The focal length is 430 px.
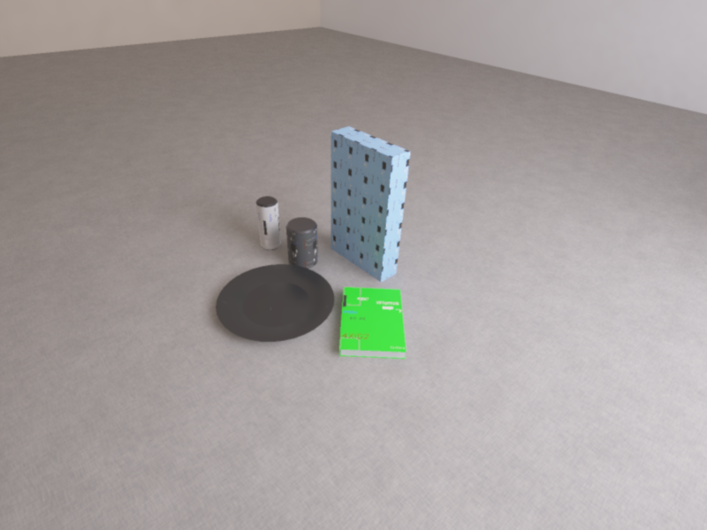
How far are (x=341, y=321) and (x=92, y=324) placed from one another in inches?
20.29

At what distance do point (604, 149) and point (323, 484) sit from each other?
1.77 metres

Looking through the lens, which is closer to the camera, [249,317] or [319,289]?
[249,317]

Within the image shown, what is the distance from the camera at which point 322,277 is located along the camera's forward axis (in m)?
1.02

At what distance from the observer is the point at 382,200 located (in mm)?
918

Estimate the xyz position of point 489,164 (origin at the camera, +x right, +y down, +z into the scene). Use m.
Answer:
(0.511, -0.378, 1.624)

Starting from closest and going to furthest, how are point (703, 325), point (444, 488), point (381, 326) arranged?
point (444, 488), point (381, 326), point (703, 325)

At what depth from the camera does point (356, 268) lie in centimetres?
107.9

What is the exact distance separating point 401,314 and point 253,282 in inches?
13.91

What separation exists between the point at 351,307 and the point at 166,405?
0.40 meters

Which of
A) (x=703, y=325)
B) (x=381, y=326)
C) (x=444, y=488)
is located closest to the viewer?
(x=444, y=488)

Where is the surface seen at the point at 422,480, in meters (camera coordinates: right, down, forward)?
(0.105, 0.328, 0.654)

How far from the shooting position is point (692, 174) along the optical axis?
1615 millimetres

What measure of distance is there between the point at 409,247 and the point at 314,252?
10.62 inches

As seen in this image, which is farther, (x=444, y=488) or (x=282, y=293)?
(x=282, y=293)

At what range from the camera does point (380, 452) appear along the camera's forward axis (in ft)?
2.26

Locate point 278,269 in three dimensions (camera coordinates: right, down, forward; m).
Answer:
(-0.180, 0.012, 1.041)

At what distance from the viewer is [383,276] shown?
102.9 cm

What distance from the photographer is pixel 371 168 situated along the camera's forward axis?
0.90 metres

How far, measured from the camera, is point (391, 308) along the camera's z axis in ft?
3.06

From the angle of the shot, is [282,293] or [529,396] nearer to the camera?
[529,396]

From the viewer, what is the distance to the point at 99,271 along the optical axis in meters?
1.03

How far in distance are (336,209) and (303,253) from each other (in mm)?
135
